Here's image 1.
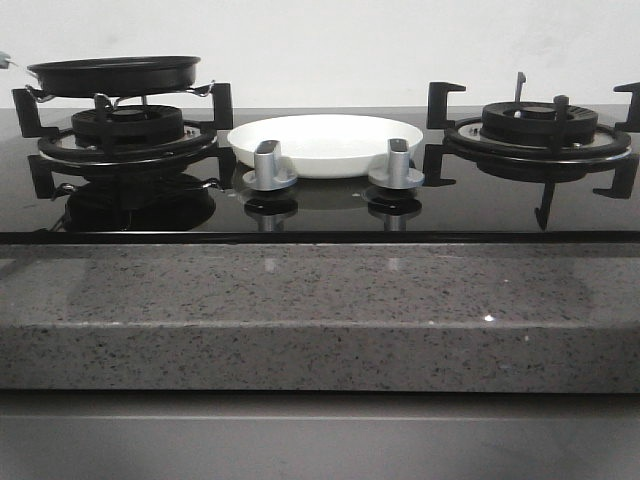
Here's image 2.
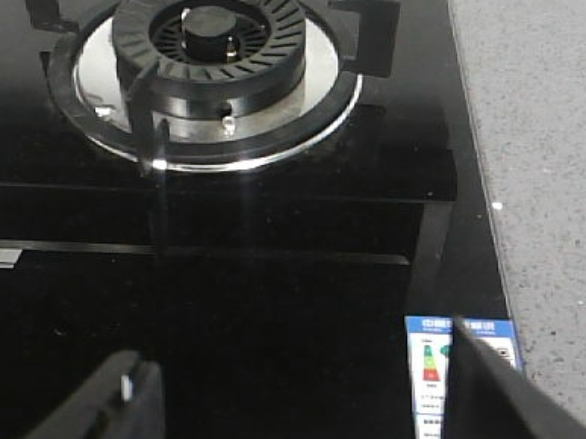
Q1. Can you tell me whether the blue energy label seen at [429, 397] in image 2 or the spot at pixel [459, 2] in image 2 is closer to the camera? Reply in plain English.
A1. The blue energy label seen at [429, 397] in image 2 is in front.

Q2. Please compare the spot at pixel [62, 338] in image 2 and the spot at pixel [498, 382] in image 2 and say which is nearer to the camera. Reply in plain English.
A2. The spot at pixel [498, 382] in image 2 sits closer.

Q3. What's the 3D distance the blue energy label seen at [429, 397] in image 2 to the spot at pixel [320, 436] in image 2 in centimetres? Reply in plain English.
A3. roughly 4.7 cm

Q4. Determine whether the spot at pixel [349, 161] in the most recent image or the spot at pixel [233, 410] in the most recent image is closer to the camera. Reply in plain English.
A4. It's the spot at pixel [233, 410] in the most recent image.

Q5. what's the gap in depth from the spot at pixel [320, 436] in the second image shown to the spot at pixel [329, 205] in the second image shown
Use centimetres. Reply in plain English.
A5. Approximately 7.9 cm.

